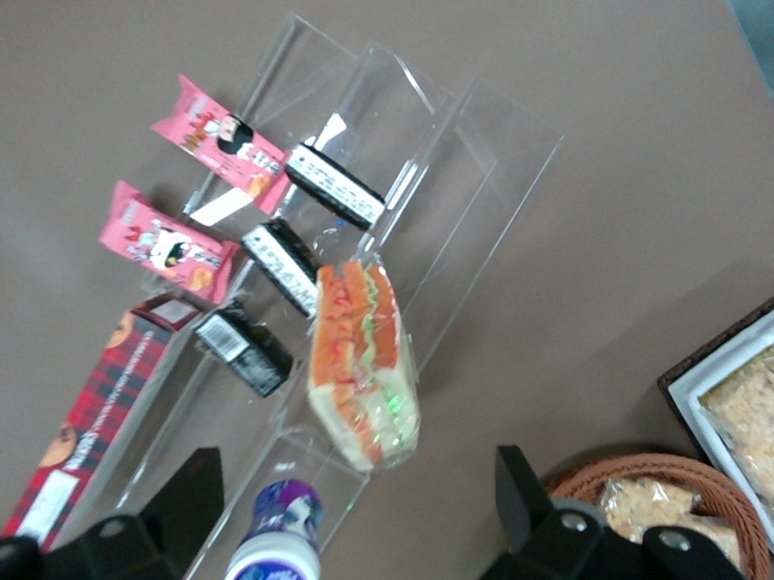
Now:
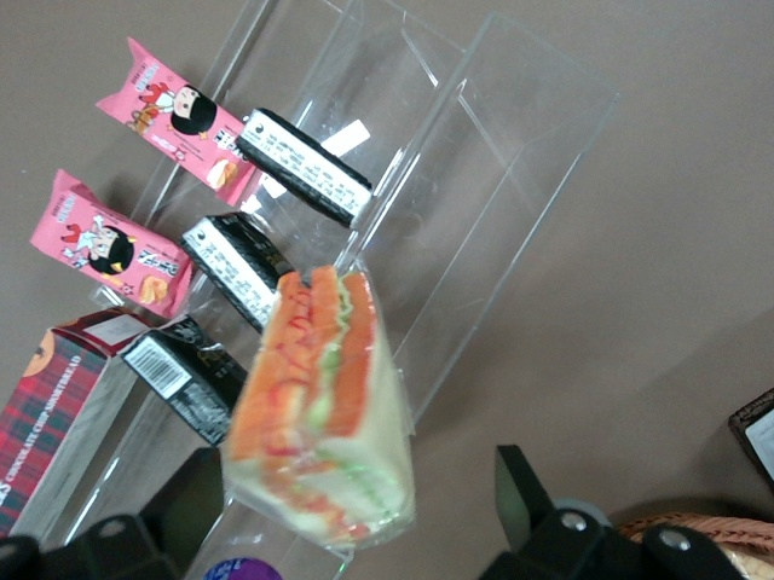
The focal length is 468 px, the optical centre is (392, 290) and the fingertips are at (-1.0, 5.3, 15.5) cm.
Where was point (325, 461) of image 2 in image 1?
[373, 385]
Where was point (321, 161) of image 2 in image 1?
[347, 182]
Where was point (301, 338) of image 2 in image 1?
[345, 312]
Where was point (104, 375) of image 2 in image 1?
[170, 346]
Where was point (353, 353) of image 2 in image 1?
[383, 320]
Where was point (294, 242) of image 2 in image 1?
[317, 240]
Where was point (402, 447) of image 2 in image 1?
[413, 388]
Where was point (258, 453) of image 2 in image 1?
[331, 381]
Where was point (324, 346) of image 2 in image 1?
[363, 316]
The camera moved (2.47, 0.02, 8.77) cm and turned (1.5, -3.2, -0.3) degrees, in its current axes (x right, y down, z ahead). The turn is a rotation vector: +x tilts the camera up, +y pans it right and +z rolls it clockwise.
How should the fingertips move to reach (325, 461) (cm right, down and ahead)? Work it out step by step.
Match in image 1: (373, 385)
Lens distortion: small
With the camera's turn undone = (373, 385) rotated by (-1.5, 3.2, 0.3) degrees = (399, 398)
Parallax in x = 399 - 325 = 74 px
Pixels from centre = 399 - 392 = 7 px
Depth = (focal length * move right - pixels from centre * move ahead) / parallax = (468 * 2.47 - 7 * 8.77) / 74 = (1155.96 - 61.39) / 74 = 1094.57 / 74 = 14.8 cm
Right of the camera = (x - centre x) * depth / focal length = (325 - 392) * 14.8 / 468 = -2.1 cm
Down from the camera = (y - centre y) * depth / focal length = (461 - 290) * 14.8 / 468 = 5.4 cm
Offset = (right, down, depth) - fingertips = (-2.1, 5.4, 14.8) - (-1.0, 5.3, 15.5) = (-1.1, 0.1, -0.7) cm
Is that point where the fingertips would close? yes
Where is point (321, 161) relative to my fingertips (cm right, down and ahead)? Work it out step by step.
Match in image 1: (347, 182)
Lens distortion: small
With the camera's turn undone = (347, 182) rotated by (-1.5, 3.2, 0.3) degrees = (374, 195)
Parallax in x = 374 - 321 = 53 px
Pixels from centre = 374 - 392 = -18 px
Depth = (focal length * move right - pixels from centre * move ahead) / parallax = (468 * 2.47 - (-18) * 8.77) / 53 = (1155.96 - (-157.86)) / 53 = 1313.82 / 53 = 24.8 cm
Right of the camera = (x - centre x) * depth / focal length = (321 - 392) * 24.8 / 468 = -3.8 cm
Down from the camera = (y - centre y) * depth / focal length = (161 - 290) * 24.8 / 468 = -6.8 cm
Offset = (right, down, depth) - fingertips = (-3.8, -6.8, 24.8) - (-1.0, 5.3, 15.5) = (-2.8, -12.1, 9.3) cm
Is that point where the fingertips would close? no
